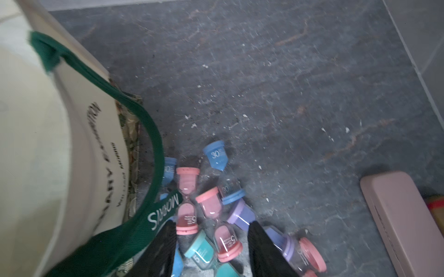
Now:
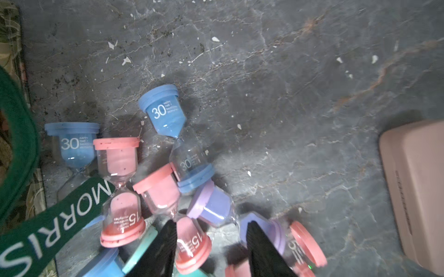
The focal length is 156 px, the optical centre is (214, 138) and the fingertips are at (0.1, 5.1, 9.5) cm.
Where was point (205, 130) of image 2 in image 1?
[238, 168]
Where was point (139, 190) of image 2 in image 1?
[197, 201]
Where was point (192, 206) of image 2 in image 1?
[230, 215]
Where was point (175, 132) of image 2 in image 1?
[221, 167]
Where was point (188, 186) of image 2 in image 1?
[228, 200]
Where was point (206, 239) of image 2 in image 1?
[238, 242]
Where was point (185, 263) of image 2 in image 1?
[222, 254]
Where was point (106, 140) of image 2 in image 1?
[186, 168]
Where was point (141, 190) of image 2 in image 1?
[198, 201]
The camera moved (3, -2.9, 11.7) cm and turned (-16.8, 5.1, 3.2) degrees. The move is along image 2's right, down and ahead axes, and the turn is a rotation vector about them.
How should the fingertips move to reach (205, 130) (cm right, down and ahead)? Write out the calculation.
In image 1: (238, 168)
Lens distortion: small
Without the rotation = (238, 168) rotated by (16.8, -5.1, -3.2) degrees = (224, 121)
Parallax in x = 224 − 205 = 19 px
Pixels from centre = 224 − 214 = 10 px
Depth = (focal length × move right − pixels from centre × move ahead) ÷ parallax = (156 × 3 − 10 × 11.7) ÷ 19 = (468 − 117) ÷ 19 = 351 ÷ 19 = 18.5 cm
Right of the camera = (x − centre x) × depth ÷ focal length = (205 − 214) × 18.5 ÷ 156 = -1.1 cm
Down from the camera = (y − centre y) × depth ÷ focal length = (130 − 138) × 18.5 ÷ 156 = -0.9 cm
Offset = (right, down, depth) − fingertips = (-1.1, -0.9, 18.5) − (0.1, 5.1, 9.5) = (-1.2, -6.0, 9.0) cm
Would closing now pinch that exact spot? no
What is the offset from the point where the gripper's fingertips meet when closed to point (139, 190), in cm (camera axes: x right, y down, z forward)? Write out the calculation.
In image 1: (197, 201)
Lens distortion: small
Without the rotation = (197, 201) rotated by (16.8, -5.1, -3.2) degrees = (187, 154)
Parallax in x = 187 − 139 = 48 px
Pixels from centre = 187 − 214 = -27 px
Depth = (focal length × move right − pixels from centre × move ahead) ÷ parallax = (156 × 3 − (-27) × 11.7) ÷ 48 = (468 − (-315.9)) ÷ 48 = 783.9 ÷ 48 = 16.3 cm
Right of the camera ≈ -7.9 cm
Down from the camera ≈ 5.1 cm
Offset = (right, down, depth) − fingertips = (-7.9, 5.1, 16.3) − (0.1, 5.1, 9.5) = (-8.0, 0.0, 6.8) cm
Would closing now pinch that exact spot? no
